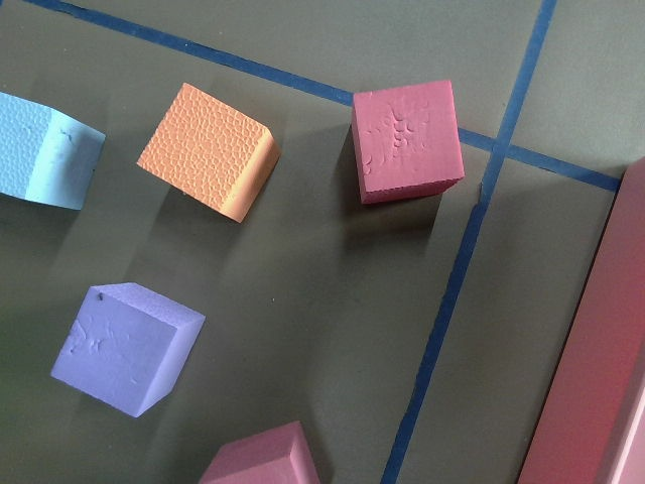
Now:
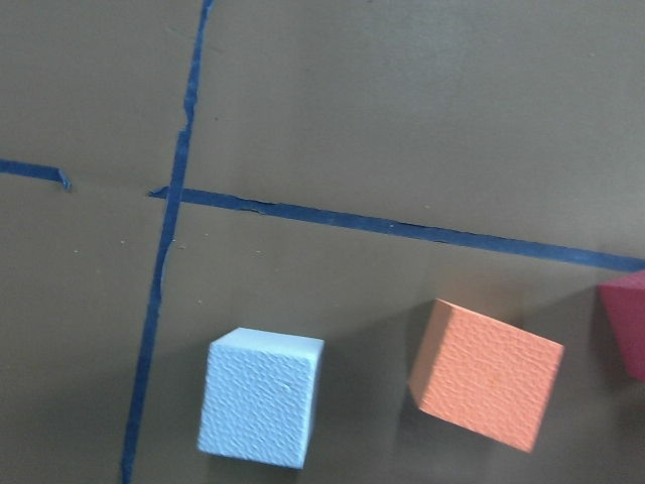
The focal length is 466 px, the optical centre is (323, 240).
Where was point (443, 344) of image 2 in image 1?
[169, 112]
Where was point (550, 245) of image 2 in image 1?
[319, 82]
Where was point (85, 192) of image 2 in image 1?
out of view
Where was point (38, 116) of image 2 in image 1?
out of view
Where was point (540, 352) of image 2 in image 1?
[247, 130]
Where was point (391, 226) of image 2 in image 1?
[185, 45]
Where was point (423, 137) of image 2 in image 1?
out of view
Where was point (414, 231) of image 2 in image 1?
[204, 52]
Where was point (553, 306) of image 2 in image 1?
[310, 135]
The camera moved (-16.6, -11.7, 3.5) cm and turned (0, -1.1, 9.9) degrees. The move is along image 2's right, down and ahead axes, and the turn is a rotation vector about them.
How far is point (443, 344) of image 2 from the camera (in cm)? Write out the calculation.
Match in image 1: (169, 112)
Lens distortion: small
With the camera's turn undone = (169, 112) rotated by (0, 1.1, -9.9) degrees = (159, 140)
Parallax in x = 159 - 443 = -284 px
Pixels from centre = 159 - 323 = -164 px
Depth = (focal length * move right - pixels from centre * move ahead) / parallax = (466 * (-16.6) - (-164) * 3.5) / (-284) = (-7735.6 - (-574)) / (-284) = -7161.6 / (-284) = 25.2 cm
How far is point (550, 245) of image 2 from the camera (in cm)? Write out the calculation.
Match in image 1: (319, 82)
Lens distortion: small
With the camera's turn undone = (319, 82) rotated by (0, 1.1, -9.9) degrees = (301, 84)
Parallax in x = 301 - 550 = -249 px
Pixels from centre = 301 - 323 = -22 px
Depth = (focal length * move right - pixels from centre * move ahead) / parallax = (466 * (-16.6) - (-22) * 3.5) / (-249) = (-7735.6 - (-77)) / (-249) = -7658.6 / (-249) = 30.8 cm
